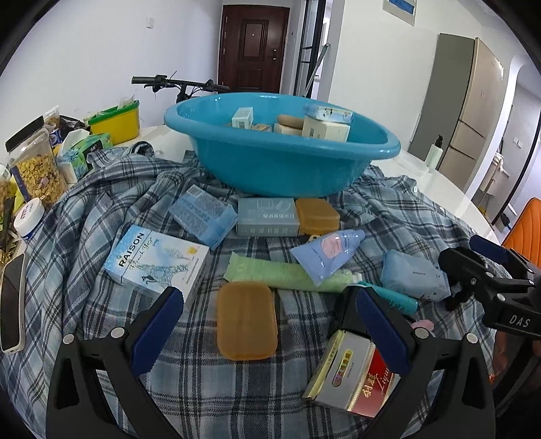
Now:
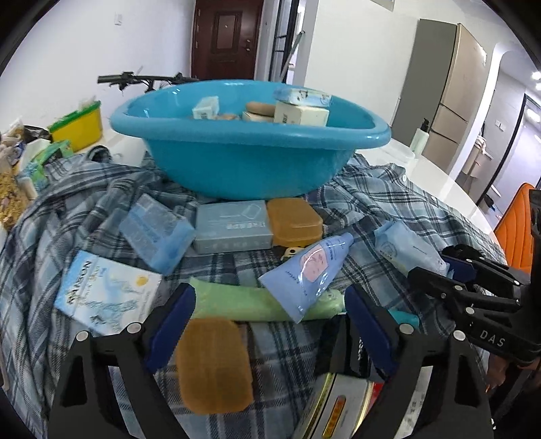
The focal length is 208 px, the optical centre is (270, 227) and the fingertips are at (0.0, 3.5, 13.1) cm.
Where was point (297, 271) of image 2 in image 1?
[319, 249]
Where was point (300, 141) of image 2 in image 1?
[324, 151]
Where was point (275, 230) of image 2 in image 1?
[301, 220]
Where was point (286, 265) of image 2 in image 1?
[310, 245]
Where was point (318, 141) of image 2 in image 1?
[338, 153]
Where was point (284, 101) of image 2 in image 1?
[312, 117]
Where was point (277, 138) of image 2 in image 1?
[305, 148]
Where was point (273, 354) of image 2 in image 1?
[295, 315]
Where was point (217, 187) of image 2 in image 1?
[254, 185]
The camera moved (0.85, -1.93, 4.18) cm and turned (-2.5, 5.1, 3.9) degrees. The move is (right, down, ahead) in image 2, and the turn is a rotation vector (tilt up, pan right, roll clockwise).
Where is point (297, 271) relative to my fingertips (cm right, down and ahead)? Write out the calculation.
Same point in image 1: (319, 249)
Lens distortion: small
Without the rotation = (319, 249) rotated by (2.5, -5.1, -3.9) degrees = (301, 237)
Shift in y = 237 - 271 = -34 px
Pixels from centre = 237 - 227 = 10 px
Depth = (focal length * move down - pixels from centre * move ahead) / shift = (208 * (-1.93) - 10 * 4.18) / (-34) = (-401.44 - 41.8) / (-34) = -443.24 / (-34) = 13.0 cm
Right of the camera = (x - centre x) * depth / focal length = (297 - 270) * 13.0 / 208 = 1.7 cm
Down from the camera = (y - centre y) * depth / focal length = (271 - 227) * 13.0 / 208 = 2.8 cm
From the fingertips = (right, down, depth) - fingertips = (1.7, 2.8, 13.0) - (0.0, 3.5, 13.1) = (1.7, -0.7, -0.1) cm
Between the fingers? yes
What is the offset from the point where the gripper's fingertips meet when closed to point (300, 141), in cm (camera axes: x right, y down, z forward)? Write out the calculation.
Same point in image 1: (324, 151)
Lens distortion: small
Without the rotation = (324, 151) rotated by (2.5, -5.1, -3.9) degrees = (300, 139)
Shift in y = 139 - 141 = -2 px, too small to triangulate
Depth by eye: about 11.5 cm
Right of the camera: about 1.8 cm
Down from the camera: about -5.1 cm
From the fingertips = (right, down, depth) - fingertips = (1.8, -5.1, 11.5) - (0.0, 3.5, 13.1) = (1.8, -8.6, -1.6) cm
Between the fingers? no
